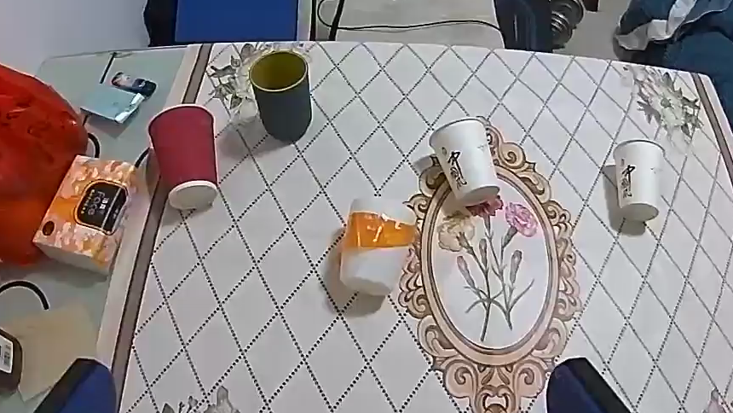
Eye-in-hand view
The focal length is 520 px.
**Question:** Suppose you trimmed away the left half of the picture. Would most of the red cup remain?
[a] yes
[b] no
**Answer:** b

**Question:** If the red cup were pushed a little toward the right edge of the frame, would it get farther from the centre?
[a] no
[b] yes
**Answer:** a

